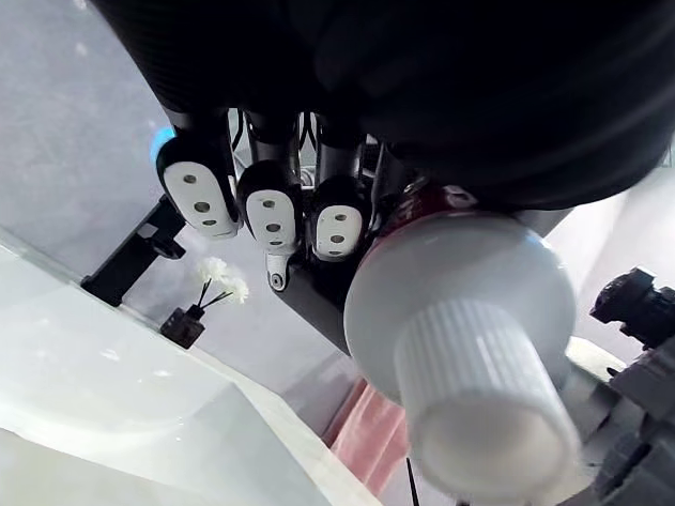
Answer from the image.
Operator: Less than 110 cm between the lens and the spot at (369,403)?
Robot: yes
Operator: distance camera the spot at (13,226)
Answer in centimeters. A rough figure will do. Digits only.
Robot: 38
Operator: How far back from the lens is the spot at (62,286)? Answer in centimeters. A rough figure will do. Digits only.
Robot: 33
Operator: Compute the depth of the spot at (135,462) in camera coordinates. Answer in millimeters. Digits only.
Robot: 334
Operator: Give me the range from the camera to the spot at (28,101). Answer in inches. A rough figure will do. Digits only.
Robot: 15
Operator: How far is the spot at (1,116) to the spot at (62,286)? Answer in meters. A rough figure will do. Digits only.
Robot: 0.21
